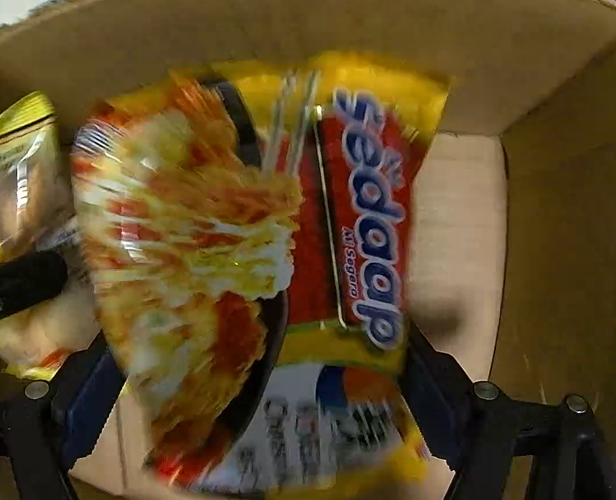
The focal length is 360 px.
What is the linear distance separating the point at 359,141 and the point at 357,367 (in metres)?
0.052

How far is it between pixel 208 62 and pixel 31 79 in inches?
2.43

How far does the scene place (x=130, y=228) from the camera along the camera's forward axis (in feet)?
0.236

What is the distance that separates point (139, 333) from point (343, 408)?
52 mm

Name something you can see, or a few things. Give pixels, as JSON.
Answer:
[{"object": "box", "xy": [579, 187]}]

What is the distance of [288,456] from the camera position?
7.9 centimetres

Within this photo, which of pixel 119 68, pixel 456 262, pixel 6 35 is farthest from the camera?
pixel 456 262

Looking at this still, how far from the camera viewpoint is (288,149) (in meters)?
0.077

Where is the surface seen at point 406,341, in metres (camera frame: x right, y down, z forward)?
(0.026, 0.024, 0.088)

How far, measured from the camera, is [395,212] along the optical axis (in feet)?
0.265

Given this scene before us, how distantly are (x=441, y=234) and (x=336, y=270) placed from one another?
0.255 ft

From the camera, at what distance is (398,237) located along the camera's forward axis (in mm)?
82

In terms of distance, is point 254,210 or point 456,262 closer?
point 254,210

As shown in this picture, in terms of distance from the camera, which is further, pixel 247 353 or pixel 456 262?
pixel 456 262

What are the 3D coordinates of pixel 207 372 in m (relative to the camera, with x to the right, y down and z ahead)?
(-0.023, 0.029, 0.078)

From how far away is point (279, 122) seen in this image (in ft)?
0.248

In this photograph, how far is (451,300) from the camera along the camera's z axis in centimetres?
14.1

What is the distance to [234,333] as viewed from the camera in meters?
0.078
